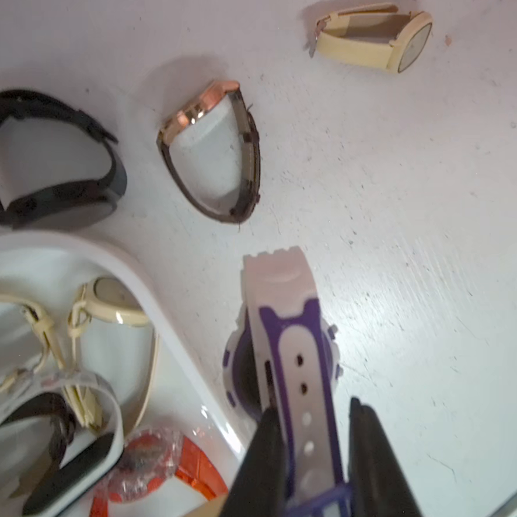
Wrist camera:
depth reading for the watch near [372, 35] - 242 mm
